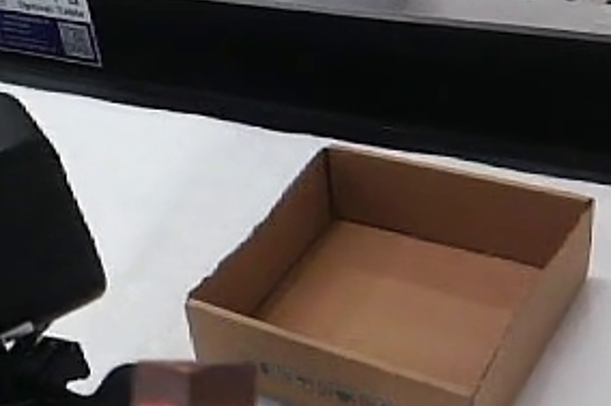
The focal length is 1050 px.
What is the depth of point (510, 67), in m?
0.676
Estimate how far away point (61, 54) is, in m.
0.872
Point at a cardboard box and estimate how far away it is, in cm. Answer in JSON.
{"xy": [345, 394], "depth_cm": 48.3}
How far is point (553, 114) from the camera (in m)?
0.683
